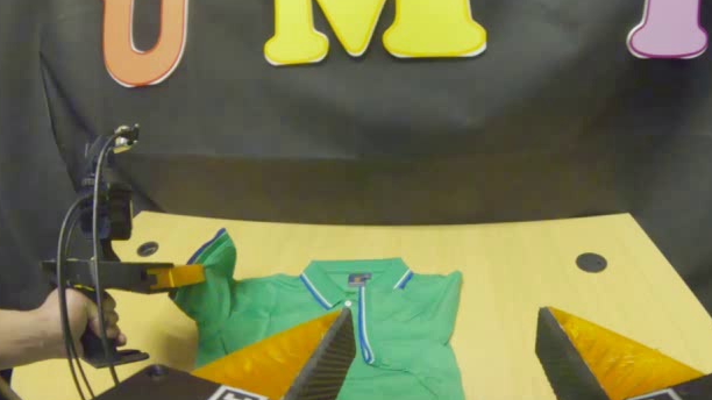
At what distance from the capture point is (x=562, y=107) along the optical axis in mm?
471

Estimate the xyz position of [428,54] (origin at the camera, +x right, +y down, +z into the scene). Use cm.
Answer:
(9.7, -23.5, 48.3)

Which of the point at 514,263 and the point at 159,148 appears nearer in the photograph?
the point at 514,263

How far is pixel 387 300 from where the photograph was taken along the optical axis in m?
0.529

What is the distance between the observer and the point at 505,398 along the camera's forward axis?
1.144 feet

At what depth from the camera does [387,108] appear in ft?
1.794

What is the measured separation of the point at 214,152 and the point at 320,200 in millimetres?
234

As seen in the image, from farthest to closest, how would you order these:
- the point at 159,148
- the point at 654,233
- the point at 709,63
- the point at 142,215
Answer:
the point at 142,215, the point at 159,148, the point at 654,233, the point at 709,63

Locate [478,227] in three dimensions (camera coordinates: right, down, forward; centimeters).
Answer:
(22.8, 6.2, 67.0)

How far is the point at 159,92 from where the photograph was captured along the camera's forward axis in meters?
0.642

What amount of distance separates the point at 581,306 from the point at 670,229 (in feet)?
1.029

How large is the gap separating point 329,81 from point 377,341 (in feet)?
1.417

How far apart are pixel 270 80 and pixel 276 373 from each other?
1.842 feet

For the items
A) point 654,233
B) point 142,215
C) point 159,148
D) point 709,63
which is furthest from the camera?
point 142,215

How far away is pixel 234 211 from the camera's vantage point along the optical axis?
78.1 centimetres

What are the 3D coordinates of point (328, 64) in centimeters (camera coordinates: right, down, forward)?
(-5.0, -23.2, 53.8)

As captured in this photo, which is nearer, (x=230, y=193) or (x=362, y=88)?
(x=362, y=88)

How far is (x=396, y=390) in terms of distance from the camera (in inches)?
15.38

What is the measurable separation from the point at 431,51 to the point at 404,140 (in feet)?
0.532

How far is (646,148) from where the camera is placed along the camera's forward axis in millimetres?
475

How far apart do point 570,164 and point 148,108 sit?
2.699 ft

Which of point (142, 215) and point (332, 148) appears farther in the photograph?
point (142, 215)

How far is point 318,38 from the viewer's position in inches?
20.45
